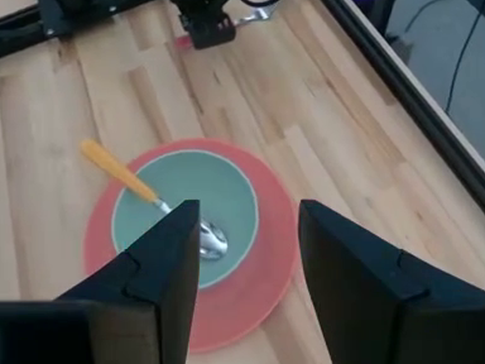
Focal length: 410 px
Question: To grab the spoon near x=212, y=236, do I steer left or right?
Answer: Left

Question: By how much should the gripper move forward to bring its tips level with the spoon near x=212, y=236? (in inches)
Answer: ~11.4 inches

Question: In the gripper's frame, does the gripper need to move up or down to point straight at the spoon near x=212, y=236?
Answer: Down

